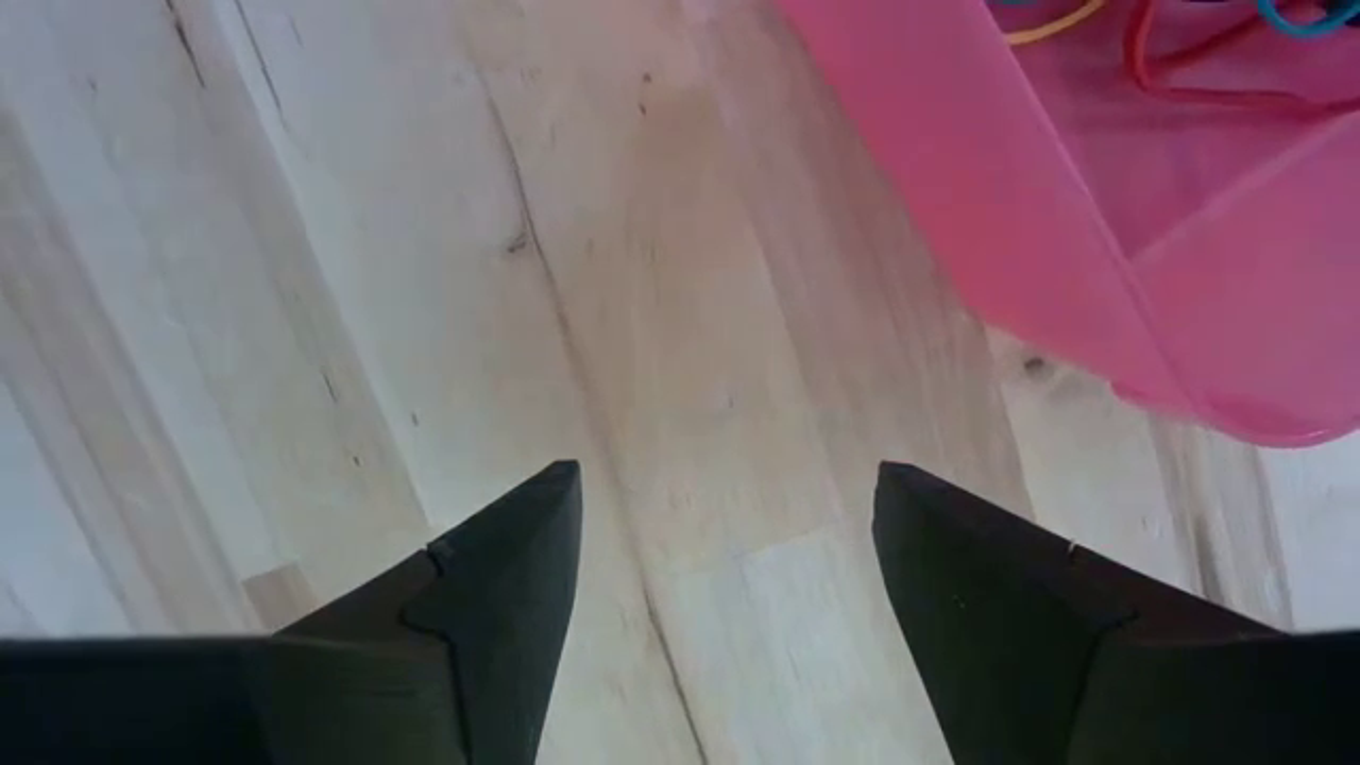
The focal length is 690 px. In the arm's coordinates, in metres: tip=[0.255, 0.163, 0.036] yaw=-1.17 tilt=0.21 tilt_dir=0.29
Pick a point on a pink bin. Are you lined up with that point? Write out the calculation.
Pink bin: pixel (1135, 219)
Spot straight below the gripper: (723, 432)
Gap right in the image: about 0.094 m
Gap up in the image: about 0.047 m
Image right, in the arm's axes = (cos(yaw), sin(yaw)) = (cos(-1.17), sin(-1.17)) = (0.390, -0.921)
Image up, in the arm's axes = (-sin(yaw), cos(yaw)) = (0.921, 0.390)
Move = gap right * image right + gap up * image up = 0.094 * (0.390, -0.921) + 0.047 * (0.921, 0.390) = (0.080, -0.068) m
Goal = tip + move = (0.255, 0.163) + (0.080, -0.068) = (0.335, 0.095) m
Length of the move = sqrt(0.080^2 + (-0.068)^2) = 0.105 m
Lined up (within 0.02 m)? 0.105 >= 0.02, so no
